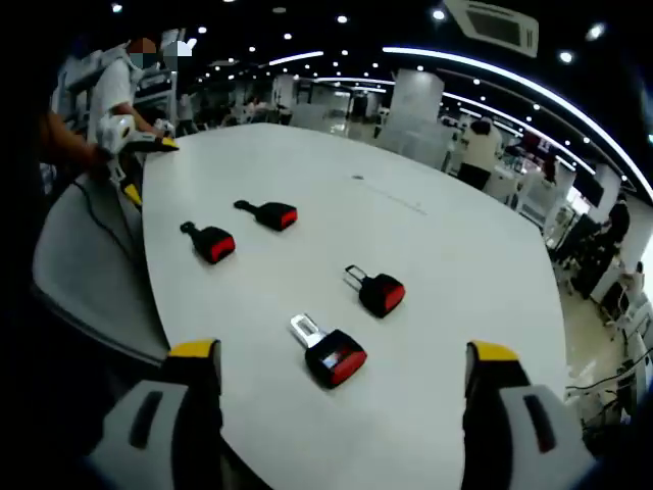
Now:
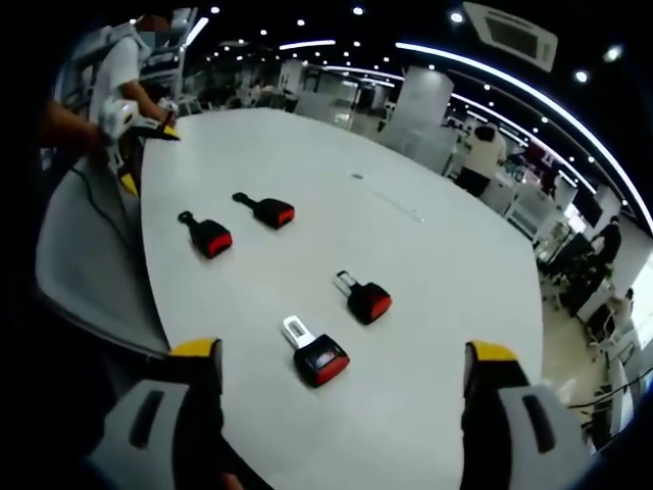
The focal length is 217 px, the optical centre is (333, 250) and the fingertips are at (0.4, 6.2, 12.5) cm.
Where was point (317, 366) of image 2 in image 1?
[331, 364]
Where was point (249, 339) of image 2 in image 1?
[257, 340]
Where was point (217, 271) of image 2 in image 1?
[221, 275]
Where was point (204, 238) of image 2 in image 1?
[206, 244]
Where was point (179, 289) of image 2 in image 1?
[181, 296]
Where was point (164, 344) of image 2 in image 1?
[167, 351]
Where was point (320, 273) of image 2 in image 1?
[328, 270]
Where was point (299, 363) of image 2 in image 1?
[311, 363]
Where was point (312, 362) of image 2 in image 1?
[326, 361]
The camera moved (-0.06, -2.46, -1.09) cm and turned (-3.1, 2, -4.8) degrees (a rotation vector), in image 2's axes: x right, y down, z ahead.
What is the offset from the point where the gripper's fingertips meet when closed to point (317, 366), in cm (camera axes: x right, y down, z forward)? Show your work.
In image 1: (331, 364)
Lens distortion: too large to triangulate
Depth by eye: about 19.8 cm
Right of the camera: about -1.7 cm
Down from the camera: about 11.9 cm
Offset = (right, down, depth) - fingertips = (-1.7, 11.9, 19.8) - (0.4, 6.2, 12.5) = (-2.1, 5.7, 7.3) cm
Between the fingers? no
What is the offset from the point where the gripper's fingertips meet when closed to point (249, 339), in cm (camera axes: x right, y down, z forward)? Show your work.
In image 1: (257, 340)
Lens distortion: too large to triangulate
Depth by eye: about 22.6 cm
Right of the camera: about -9.9 cm
Down from the camera: about 10.5 cm
Offset = (right, down, depth) - fingertips = (-9.9, 10.5, 22.6) - (0.4, 6.2, 12.5) = (-10.3, 4.3, 10.1) cm
Between the fingers? no
